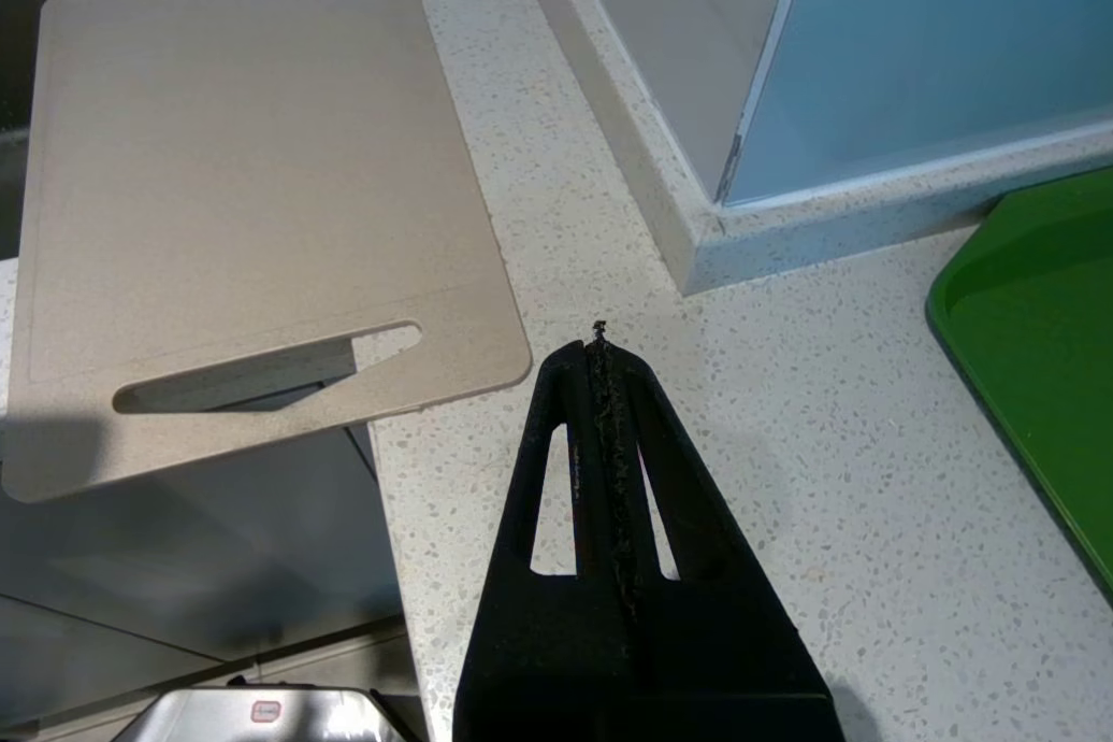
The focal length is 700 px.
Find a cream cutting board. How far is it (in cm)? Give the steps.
Location: (246, 214)
Edge pixels: (18, 257), (466, 148)
Size in the image = sqrt((466 - 18)^2 + (257 - 148)^2) = 461 px
True size ≈ 24.5 cm
Depth = focal length * true size / size in the image = 700 * 24.5 / 461 = 37.2 cm
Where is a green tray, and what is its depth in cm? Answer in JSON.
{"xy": [1094, 377], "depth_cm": 34.7}
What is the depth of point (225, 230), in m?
0.36
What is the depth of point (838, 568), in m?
0.31
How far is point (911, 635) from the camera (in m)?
0.29
